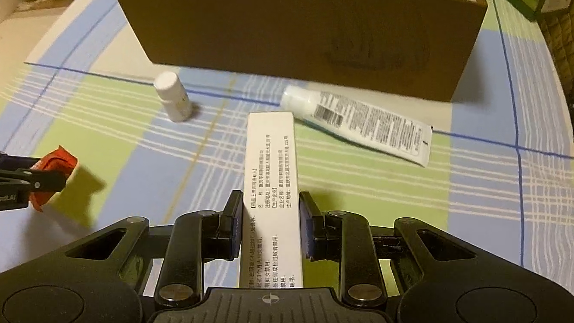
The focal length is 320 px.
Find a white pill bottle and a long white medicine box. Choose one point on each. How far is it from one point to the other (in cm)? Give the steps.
White pill bottle: pixel (174, 95), depth ≈ 29.5 cm
Long white medicine box: pixel (271, 169), depth ≈ 14.0 cm
Gap in the image plane ≈ 10.2 cm
Depth gap = 29.5 − 14.0 = 15.5 cm
Straight-line distance = √(gap in the image plane² + depth gap²) = √(10.2² + 15.5²) = 18.6 cm
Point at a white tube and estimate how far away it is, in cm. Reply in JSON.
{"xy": [361, 123], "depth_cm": 27.7}
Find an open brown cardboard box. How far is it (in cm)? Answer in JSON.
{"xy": [314, 31], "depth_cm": 26.3}
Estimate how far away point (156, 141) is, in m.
0.308
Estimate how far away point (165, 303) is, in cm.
5.4
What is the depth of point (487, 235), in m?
0.207
